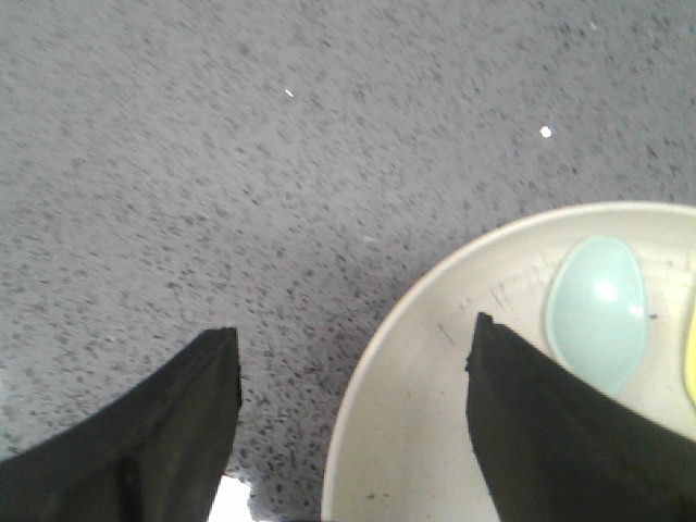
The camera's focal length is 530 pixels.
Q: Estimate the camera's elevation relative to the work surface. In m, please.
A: 0.202
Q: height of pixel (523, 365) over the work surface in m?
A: 0.104
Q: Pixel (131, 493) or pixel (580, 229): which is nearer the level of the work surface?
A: pixel (580, 229)
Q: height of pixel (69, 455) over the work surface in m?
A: 0.131
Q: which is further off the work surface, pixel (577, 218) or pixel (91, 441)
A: pixel (91, 441)
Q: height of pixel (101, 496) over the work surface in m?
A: 0.133
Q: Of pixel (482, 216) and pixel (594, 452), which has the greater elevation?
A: pixel (594, 452)
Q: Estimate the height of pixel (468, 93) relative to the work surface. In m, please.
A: 0.000
